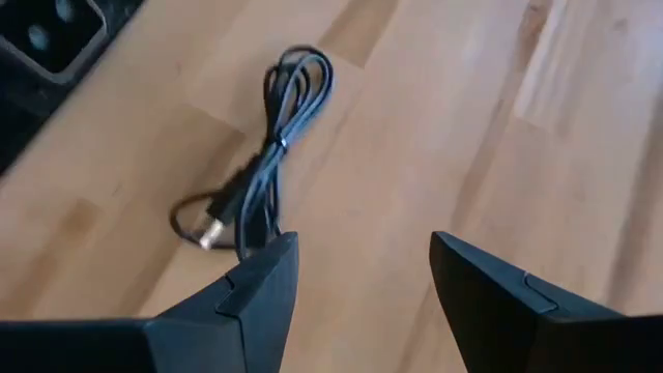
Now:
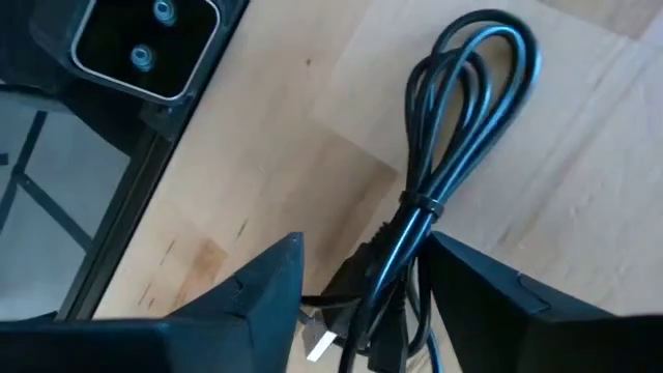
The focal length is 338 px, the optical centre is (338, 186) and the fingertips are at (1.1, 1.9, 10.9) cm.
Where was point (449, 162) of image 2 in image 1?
[291, 121]
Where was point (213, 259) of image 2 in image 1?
[87, 217]
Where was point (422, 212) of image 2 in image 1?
[276, 146]
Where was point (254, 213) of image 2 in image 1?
[127, 174]
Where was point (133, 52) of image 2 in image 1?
[29, 28]
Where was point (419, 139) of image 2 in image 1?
[274, 106]
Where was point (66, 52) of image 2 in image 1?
out of view
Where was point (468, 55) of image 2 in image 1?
[301, 67]
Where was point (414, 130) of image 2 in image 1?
[271, 101]
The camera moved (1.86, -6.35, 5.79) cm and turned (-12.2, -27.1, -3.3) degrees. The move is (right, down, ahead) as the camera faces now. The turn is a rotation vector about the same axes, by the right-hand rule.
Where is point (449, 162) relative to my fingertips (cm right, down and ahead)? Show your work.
In image 1: (291, 121)
Lens distortion: small
Corrected for the turn = (291, 121) rotated by (12.2, 27.1, 3.3) degrees = (466, 37)
Disparity in y = 37 − 162 = -125 px
Pixels from centre = 37 − 186 = -149 px
Depth = (focal length × move down − pixels from centre × move ahead) / disparity = (338 × (-6.35) − (-149) × 5.79) / (-125) = (-2146.3 − (-862.71)) / (-125) = -1283.59 / (-125) = 10.3 cm
Right of the camera = (x − centre x) × depth / focal length = (449 − 338) × 10.3 / 338 = 3.4 cm
Down from the camera = (y − centre y) × depth / focal length = (162 − 186) × 10.3 / 338 = -0.7 cm
From the fingertips = (right, down, depth) − fingertips = (3.4, -0.7, 10.3) − (1.1, 1.9, 10.9) = (2.3, -2.6, -0.6) cm
Would closing now pinch that exact spot? no
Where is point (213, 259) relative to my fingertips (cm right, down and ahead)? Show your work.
In image 1: (87, 217)
Lens distortion: small
Corrected for the turn = (87, 217) rotated by (12.2, 27.1, 3.3) degrees = (282, 137)
Disparity in y = 137 − 259 = -122 px
Pixels from centre = 137 − 186 = -49 px
Depth = (focal length × move down − pixels from centre × move ahead) / disparity = (338 × (-6.35) − (-49) × 5.79) / (-122) = (-2146.3 − (-283.71)) / (-122) = -1862.59 / (-122) = 15.3 cm
Right of the camera = (x − centre x) × depth / focal length = (213 − 338) × 15.3 / 338 = -5.7 cm
Down from the camera = (y − centre y) × depth / focal length = (259 − 186) × 15.3 / 338 = 3.3 cm
From the fingertips = (right, down, depth) − fingertips = (-5.7, 3.3, 15.3) − (1.1, 1.9, 10.9) = (-6.8, 1.4, 4.4) cm
Would closing now pinch that exact spot? no
